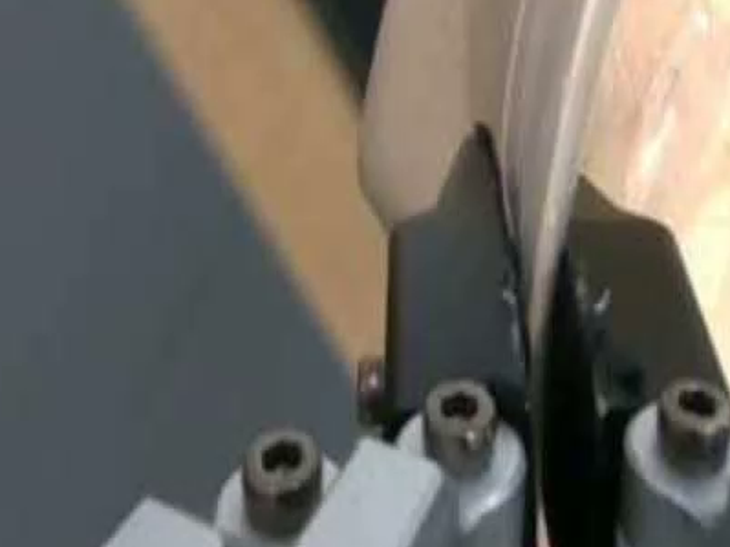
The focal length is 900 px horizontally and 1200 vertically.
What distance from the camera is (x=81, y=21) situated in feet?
1.108

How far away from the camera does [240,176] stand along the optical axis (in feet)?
1.263

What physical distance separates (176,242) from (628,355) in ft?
0.863

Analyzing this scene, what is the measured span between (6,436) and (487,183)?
0.615ft

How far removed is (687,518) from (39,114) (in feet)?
0.888

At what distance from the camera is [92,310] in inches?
11.96

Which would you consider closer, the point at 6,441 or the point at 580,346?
the point at 580,346

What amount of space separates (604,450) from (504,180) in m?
0.041

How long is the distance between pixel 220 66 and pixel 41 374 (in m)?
0.150

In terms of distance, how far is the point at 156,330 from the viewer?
32.4 cm

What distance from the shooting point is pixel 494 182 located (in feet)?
0.430

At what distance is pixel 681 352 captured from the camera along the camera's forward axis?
0.102 m

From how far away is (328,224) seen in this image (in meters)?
0.428

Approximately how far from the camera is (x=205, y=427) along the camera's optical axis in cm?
32.9

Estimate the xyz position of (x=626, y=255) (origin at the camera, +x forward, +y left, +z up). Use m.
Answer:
(0.117, -0.035, 0.002)

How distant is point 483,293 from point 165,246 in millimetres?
243

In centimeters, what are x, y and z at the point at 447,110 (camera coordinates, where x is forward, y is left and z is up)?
(16.1, -1.5, 2.2)

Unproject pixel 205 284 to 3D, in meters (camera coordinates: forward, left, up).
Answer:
(0.350, 0.061, -0.002)

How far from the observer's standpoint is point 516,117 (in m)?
0.127
